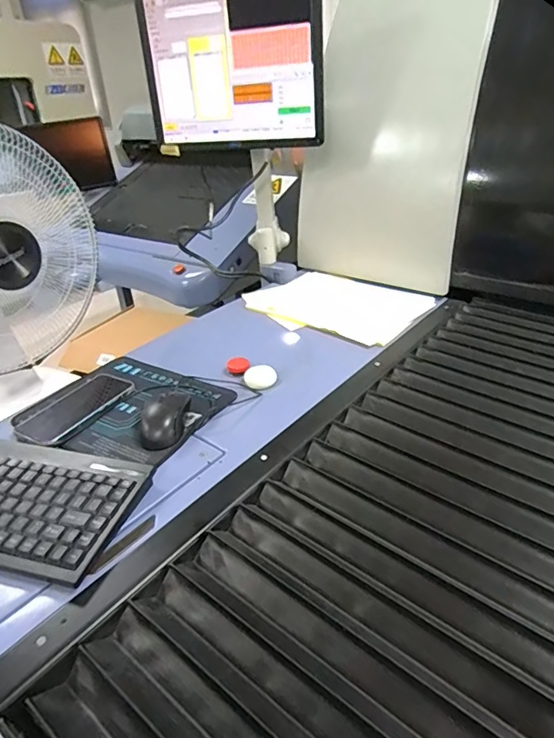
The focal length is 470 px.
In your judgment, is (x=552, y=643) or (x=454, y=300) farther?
(x=454, y=300)

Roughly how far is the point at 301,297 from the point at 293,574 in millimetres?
650

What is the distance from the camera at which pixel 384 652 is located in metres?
0.389

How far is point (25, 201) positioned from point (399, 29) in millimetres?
880

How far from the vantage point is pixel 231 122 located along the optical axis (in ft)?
3.194

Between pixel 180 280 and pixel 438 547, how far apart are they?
56.05 inches

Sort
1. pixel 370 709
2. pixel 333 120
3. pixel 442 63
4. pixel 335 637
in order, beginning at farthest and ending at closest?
pixel 333 120 > pixel 442 63 > pixel 335 637 > pixel 370 709

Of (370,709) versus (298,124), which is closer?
(370,709)

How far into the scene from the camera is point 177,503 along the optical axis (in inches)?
20.61

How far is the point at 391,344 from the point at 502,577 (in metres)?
0.443

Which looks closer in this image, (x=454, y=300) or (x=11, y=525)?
(x=11, y=525)

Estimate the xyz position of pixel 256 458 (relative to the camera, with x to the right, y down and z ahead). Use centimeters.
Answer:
(-2.5, 10.9, 58.0)

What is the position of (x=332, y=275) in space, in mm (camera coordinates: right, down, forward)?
(131, -220, 1103)

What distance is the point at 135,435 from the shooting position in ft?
2.075

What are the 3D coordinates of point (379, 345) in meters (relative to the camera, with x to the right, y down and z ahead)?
(0.176, -0.040, 0.807)

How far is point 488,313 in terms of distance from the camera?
0.904 m

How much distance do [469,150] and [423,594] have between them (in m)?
0.801

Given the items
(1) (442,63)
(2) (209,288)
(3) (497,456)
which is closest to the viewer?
(3) (497,456)

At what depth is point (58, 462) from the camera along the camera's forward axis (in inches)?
21.74

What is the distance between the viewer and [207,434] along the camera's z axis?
628 mm

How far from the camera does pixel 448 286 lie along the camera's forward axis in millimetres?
954

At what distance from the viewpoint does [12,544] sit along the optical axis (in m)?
0.459

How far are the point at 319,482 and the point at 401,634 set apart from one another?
0.589ft
